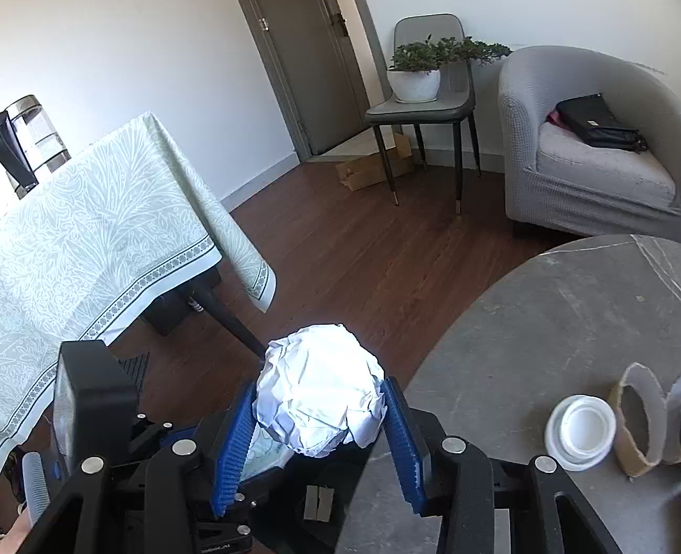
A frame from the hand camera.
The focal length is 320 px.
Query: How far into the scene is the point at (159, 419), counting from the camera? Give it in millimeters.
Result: 810 mm
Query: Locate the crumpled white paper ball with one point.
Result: (319, 393)
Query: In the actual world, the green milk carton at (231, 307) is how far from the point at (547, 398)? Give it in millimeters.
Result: Not visible
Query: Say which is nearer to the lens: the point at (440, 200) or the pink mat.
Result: Not in the image
